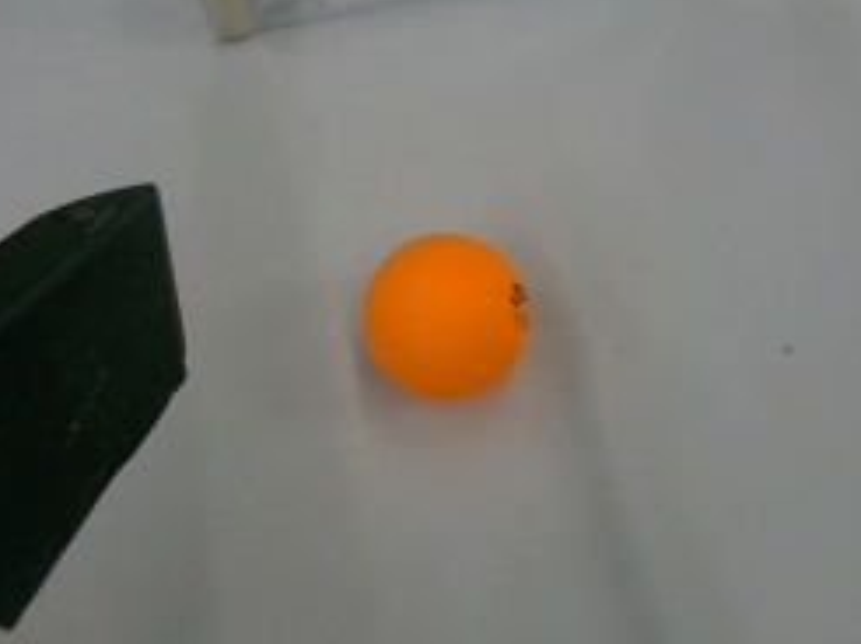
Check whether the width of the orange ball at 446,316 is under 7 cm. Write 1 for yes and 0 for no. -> 1
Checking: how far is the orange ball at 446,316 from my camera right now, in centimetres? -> 16.9 cm.
